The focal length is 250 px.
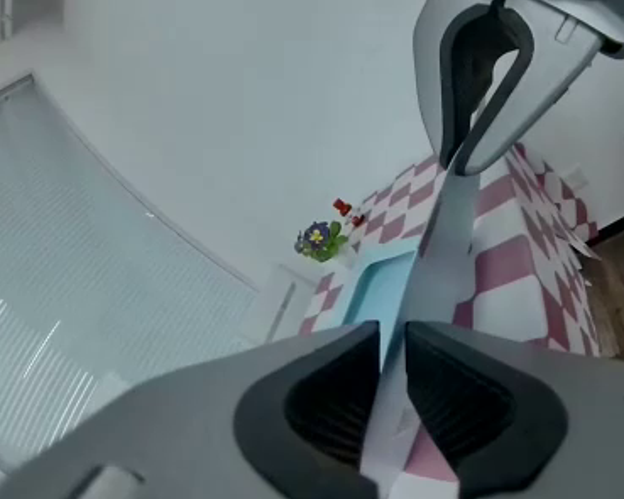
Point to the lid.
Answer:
(435, 261)

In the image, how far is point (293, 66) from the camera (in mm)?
623

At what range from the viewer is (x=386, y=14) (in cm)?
42.1

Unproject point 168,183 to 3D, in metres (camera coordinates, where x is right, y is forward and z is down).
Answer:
(-0.634, 1.079, -0.259)

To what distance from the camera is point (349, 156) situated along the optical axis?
2.551ft

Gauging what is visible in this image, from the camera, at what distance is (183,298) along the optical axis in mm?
992

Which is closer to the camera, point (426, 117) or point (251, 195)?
point (426, 117)

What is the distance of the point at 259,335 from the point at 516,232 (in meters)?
0.961

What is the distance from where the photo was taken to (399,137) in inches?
25.73

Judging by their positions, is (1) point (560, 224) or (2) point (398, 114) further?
(2) point (398, 114)

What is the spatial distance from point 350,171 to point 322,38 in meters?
0.423

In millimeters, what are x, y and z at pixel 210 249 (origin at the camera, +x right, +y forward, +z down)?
(-421, 1093, 7)

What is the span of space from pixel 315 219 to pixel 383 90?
0.600 meters

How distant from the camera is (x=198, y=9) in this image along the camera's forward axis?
58.5 centimetres

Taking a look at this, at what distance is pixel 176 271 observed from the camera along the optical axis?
101.1 cm

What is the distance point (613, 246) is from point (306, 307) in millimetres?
1303

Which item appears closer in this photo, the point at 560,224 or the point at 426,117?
the point at 426,117

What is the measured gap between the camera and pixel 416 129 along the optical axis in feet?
2.007
